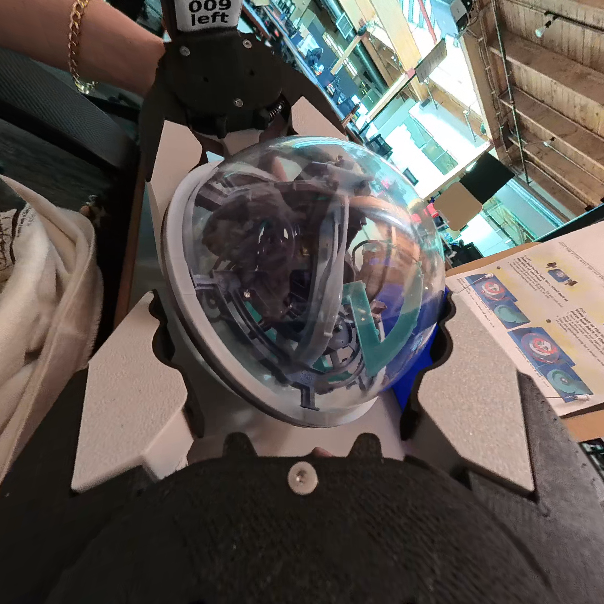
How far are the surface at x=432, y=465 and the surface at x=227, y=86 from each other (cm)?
22.0 centimeters
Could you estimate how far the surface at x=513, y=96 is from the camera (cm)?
495.3 centimeters
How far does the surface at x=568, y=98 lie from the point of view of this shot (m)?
4.119 meters
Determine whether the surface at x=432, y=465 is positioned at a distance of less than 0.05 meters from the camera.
nope
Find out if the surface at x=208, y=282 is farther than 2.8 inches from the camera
yep
